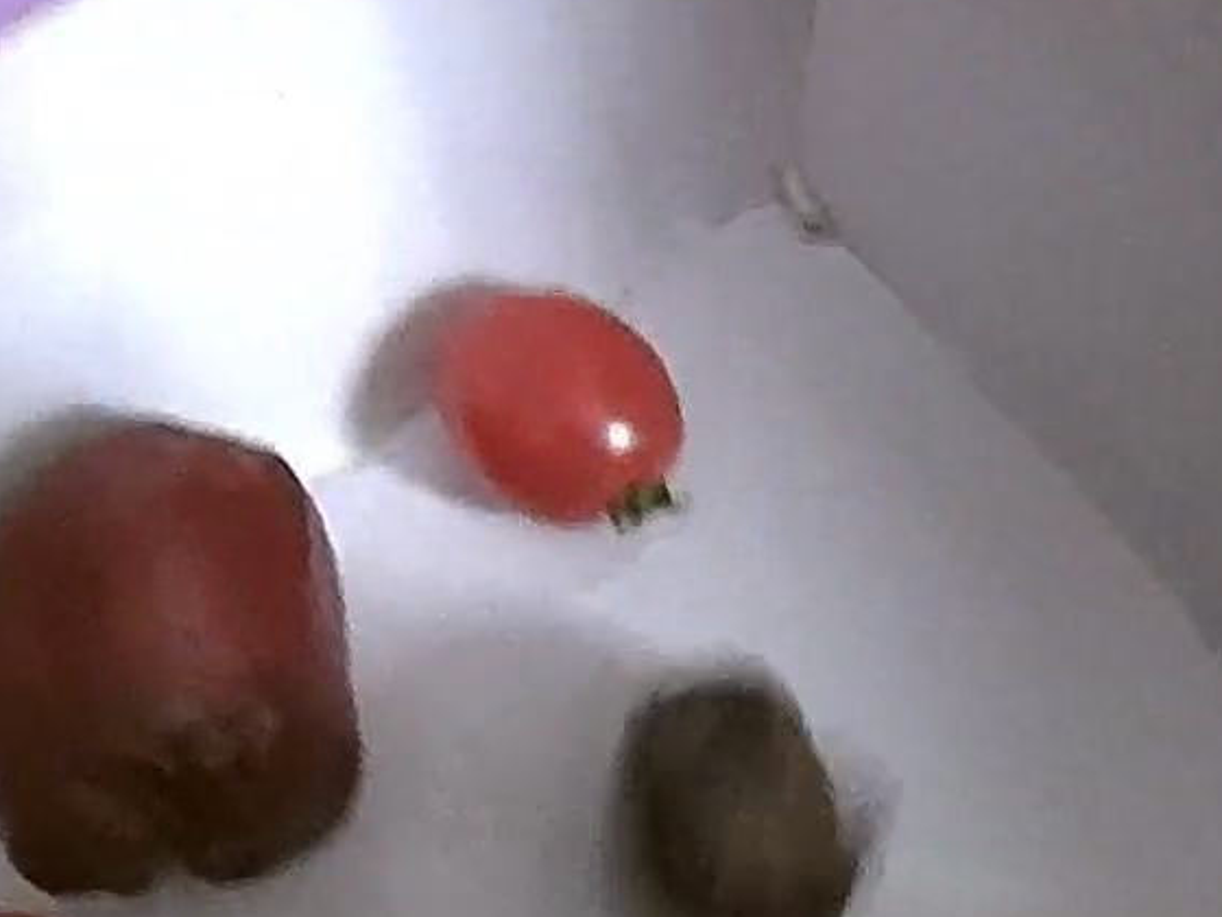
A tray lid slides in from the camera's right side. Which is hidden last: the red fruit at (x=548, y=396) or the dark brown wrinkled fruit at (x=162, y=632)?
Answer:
the dark brown wrinkled fruit
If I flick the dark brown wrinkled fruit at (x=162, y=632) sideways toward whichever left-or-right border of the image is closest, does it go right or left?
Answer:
left
